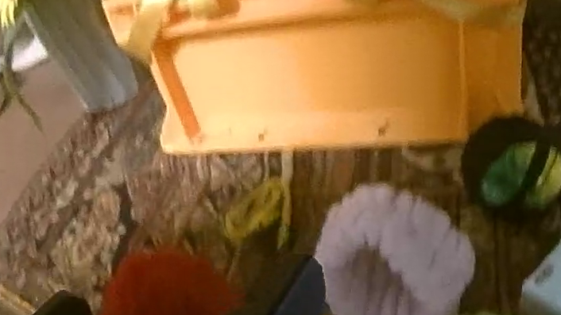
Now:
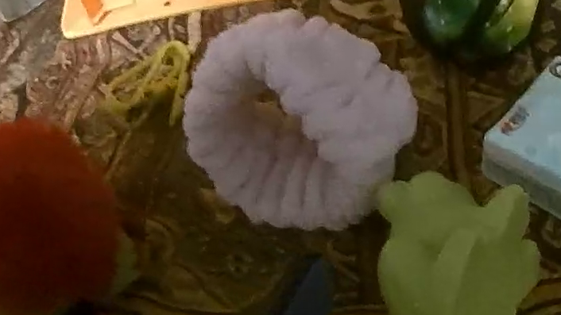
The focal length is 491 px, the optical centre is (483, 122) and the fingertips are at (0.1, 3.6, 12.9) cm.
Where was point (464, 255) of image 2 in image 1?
out of view
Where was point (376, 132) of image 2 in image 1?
[450, 283]
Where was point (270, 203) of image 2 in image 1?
out of view
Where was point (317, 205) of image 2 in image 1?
out of view
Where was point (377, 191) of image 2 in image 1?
out of view
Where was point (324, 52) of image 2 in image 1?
[415, 227]
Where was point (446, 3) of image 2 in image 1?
[498, 180]
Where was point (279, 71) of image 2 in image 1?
[388, 246]
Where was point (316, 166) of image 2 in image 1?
[404, 300]
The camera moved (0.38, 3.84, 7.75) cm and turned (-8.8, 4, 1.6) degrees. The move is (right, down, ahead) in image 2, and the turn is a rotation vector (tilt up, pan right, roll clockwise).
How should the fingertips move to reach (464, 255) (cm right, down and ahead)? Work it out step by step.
Same point in image 1: out of view, so can't triangulate
Depth by eye: about 11.3 cm
Right of the camera = (x - centre x) * depth / focal length = (464 - 483) * 11.3 / 491 = -0.4 cm
Down from the camera = (y - centre y) * depth / focal length = (255 - 122) * 11.3 / 491 = 3.1 cm
Offset = (right, down, depth) - fingertips = (-0.4, 3.1, 11.3) - (0.1, 3.6, 12.9) = (-0.5, -0.5, -1.6) cm
Would the fingertips close on that exact spot? yes
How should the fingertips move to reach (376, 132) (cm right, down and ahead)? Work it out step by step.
Same point in image 1: (450, 283)
Lens distortion: too large to triangulate
Depth by eye: about 15.4 cm
Right of the camera = (x - centre x) * depth / focal length = (376 - 483) * 15.4 / 491 = -3.4 cm
Down from the camera = (y - centre y) * depth / focal length = (132 - 122) * 15.4 / 491 = 0.3 cm
Offset = (right, down, depth) - fingertips = (-3.4, 0.3, 15.4) - (0.1, 3.6, 12.9) = (-3.5, -3.3, 2.5) cm
Would the fingertips close on that exact spot? no
